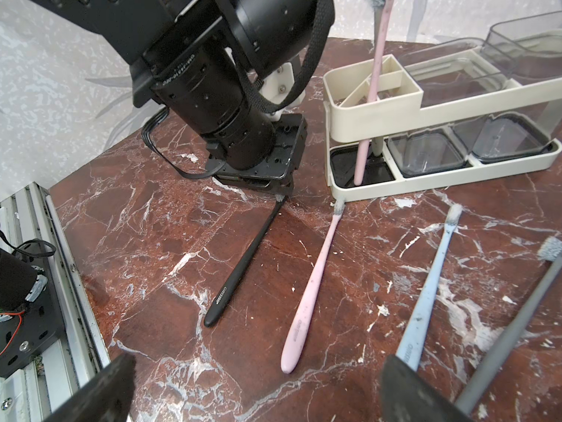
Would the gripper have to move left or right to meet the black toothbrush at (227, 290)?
Left.
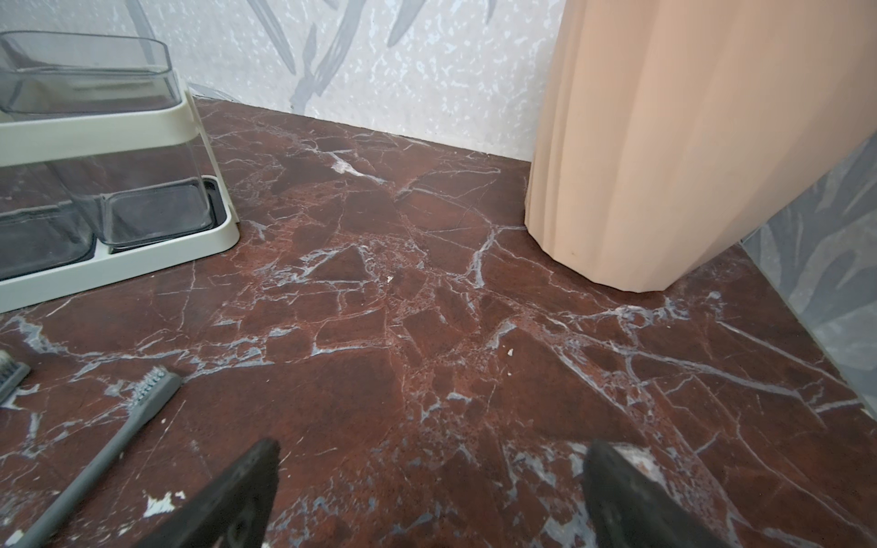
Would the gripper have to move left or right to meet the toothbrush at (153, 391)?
Left.
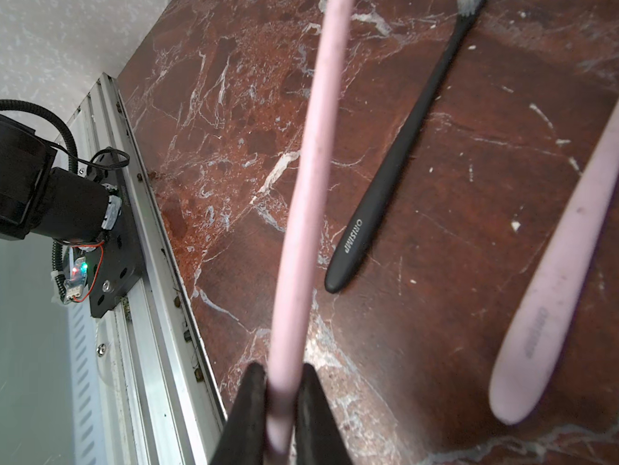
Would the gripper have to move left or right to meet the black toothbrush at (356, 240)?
Right.
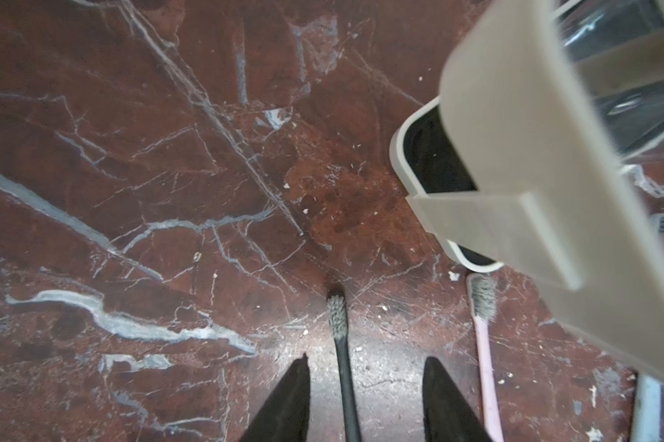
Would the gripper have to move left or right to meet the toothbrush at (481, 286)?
Right.
